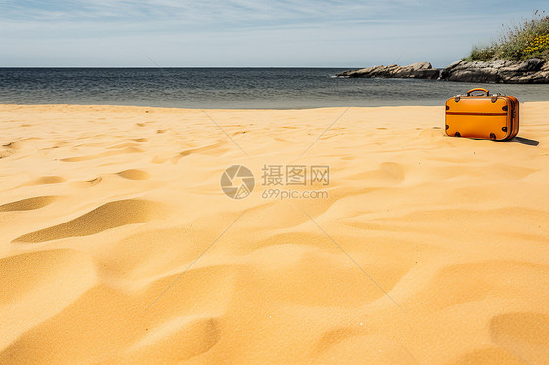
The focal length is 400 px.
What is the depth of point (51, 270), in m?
1.37
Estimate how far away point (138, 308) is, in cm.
122.5
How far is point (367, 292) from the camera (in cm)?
126.1
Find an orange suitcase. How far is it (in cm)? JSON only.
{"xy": [483, 115], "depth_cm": 268.6}
